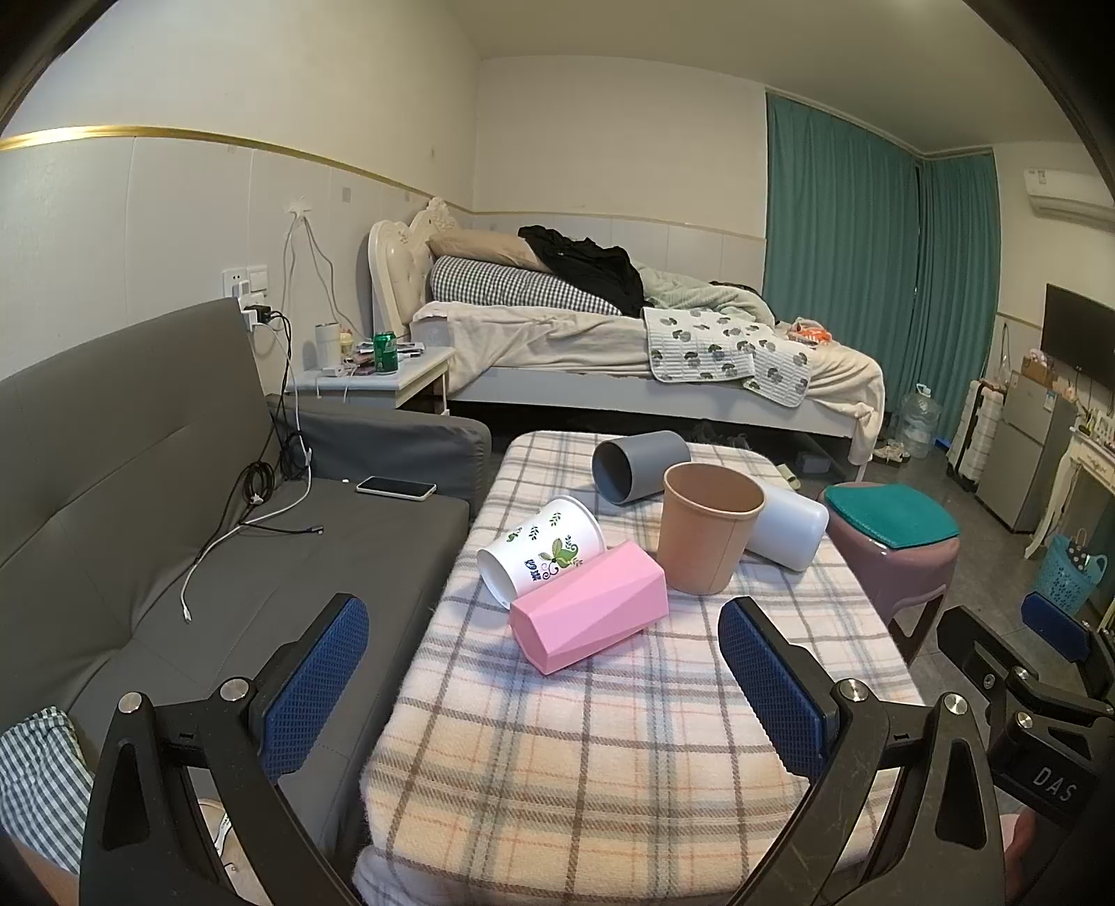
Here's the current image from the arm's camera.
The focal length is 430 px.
Numbering them 1 and 2 from the left in this photo, which gets number 1, the pink cup at <590, 608> or the phone? the phone
If a cloth were dragged sideways across the view toward the left, which would be the final one it met, the grey cup at <628, 467> or the phone? the phone
If the photo were rotated 90 degrees clockwise, which would be further left: the pink cup at <590, 608> or the grey cup at <628, 467>? the pink cup
In a depth visualization where nearer surfaces are drawn brighter, which would appear brighter, the brown paper cup at <714, 548> or the phone? the brown paper cup
Which would a tape measure from the camera show a bigger reading for, the pale white cup at <563, 536> or the phone? the phone
If the grey cup at <628, 467> were picked up and set down right beside the brown paper cup at <714, 548>, would it have moved mostly away from the camera or toward the camera? toward the camera
